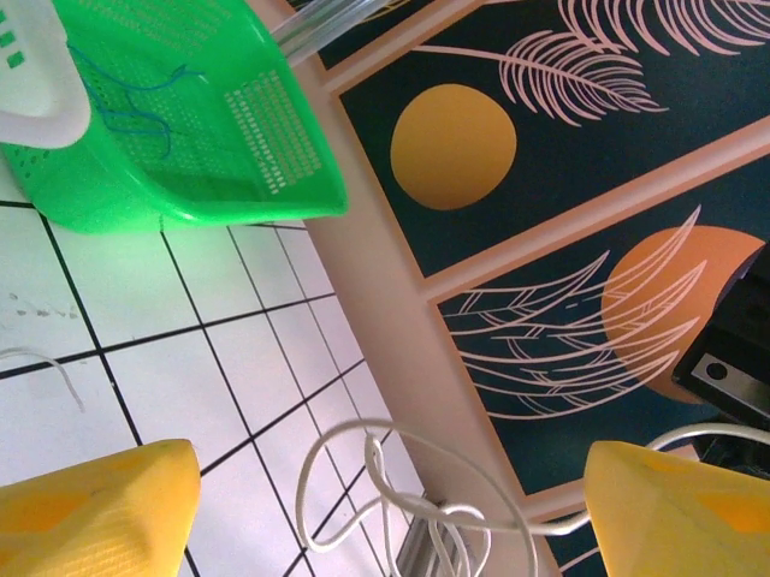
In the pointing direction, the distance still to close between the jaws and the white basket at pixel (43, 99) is 6.1 inches.
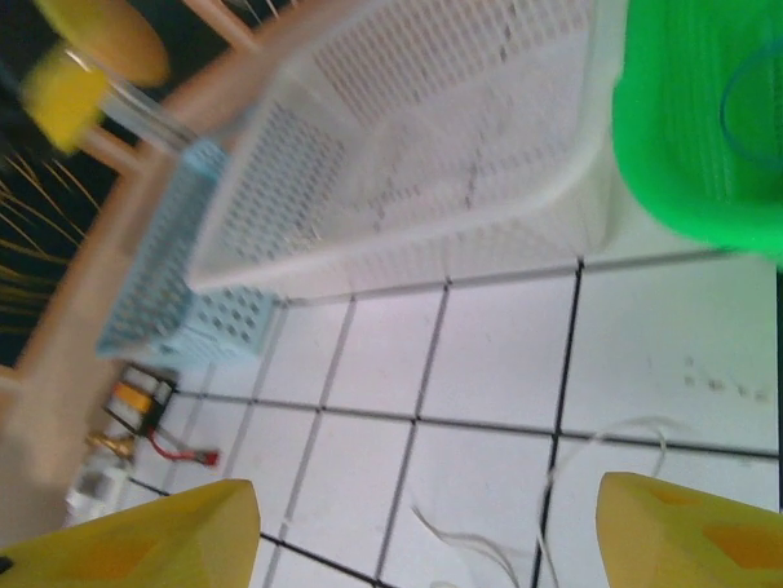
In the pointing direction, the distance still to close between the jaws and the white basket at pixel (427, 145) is 16.1 inches.
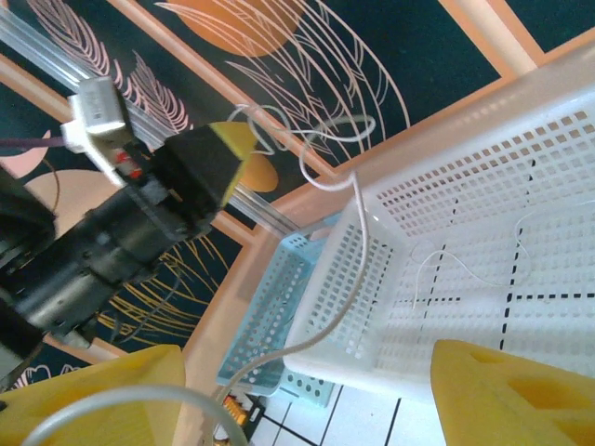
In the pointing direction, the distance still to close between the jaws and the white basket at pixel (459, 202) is 13.2 inches.
